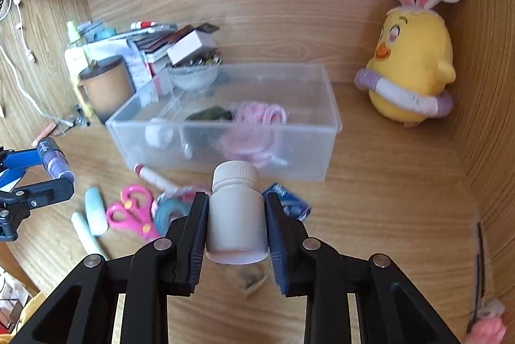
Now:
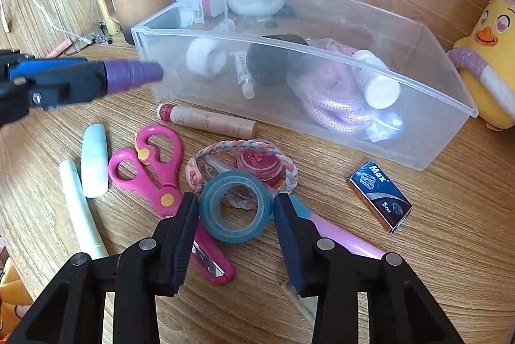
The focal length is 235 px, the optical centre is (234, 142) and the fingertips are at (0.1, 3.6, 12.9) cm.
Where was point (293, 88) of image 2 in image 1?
[214, 146]
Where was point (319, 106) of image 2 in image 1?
[234, 154]
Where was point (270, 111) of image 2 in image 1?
[206, 162]
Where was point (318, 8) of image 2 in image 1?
[244, 72]
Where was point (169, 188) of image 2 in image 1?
[147, 223]
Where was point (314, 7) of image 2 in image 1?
[240, 72]
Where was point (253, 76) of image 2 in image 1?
[188, 142]
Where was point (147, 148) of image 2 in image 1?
[129, 200]
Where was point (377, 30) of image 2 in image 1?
[287, 81]
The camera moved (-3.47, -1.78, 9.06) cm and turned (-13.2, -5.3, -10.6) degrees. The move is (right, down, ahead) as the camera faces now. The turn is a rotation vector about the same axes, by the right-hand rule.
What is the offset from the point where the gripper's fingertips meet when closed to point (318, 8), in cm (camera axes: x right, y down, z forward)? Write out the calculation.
Match in image 1: (244, 72)
Lens distortion: too large to triangulate
Estimated depth: about 22.4 cm
Right of the camera: about 9.7 cm
Down from the camera: about -15.4 cm
From the fingertips = (right, down, depth) - fingertips = (9.7, -15.4, 22.4) - (0.1, 3.6, 12.9) = (9.6, -19.0, 9.5) cm
Between the fingers? no
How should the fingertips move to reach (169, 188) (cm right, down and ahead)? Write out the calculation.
Match in image 1: (147, 223)
Lens distortion: too large to triangulate
Estimated depth: about 14.6 cm
Right of the camera: about -4.2 cm
Down from the camera: about 2.9 cm
From the fingertips = (right, down, depth) - fingertips = (-4.2, 2.9, 14.6) - (0.1, 3.6, 12.9) = (-4.3, -0.7, 1.7) cm
Between the fingers? no
